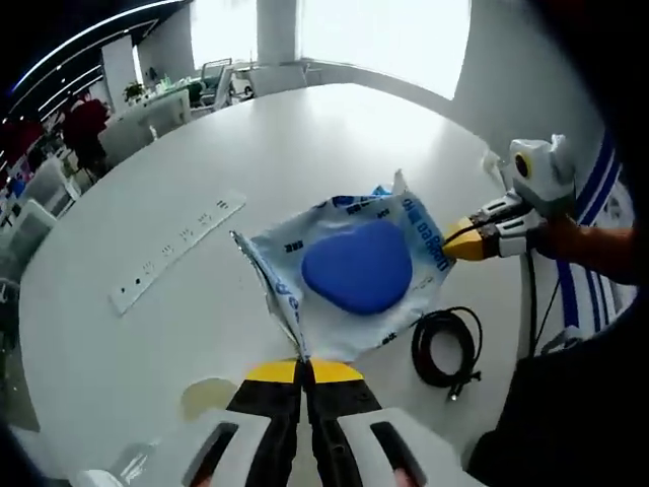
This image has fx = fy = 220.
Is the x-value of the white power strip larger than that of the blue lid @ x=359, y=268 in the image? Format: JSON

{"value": "no"}

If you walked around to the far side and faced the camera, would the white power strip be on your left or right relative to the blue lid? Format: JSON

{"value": "right"}

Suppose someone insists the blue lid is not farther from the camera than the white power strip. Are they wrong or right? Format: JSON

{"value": "right"}

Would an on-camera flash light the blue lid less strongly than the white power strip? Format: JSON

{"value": "no"}

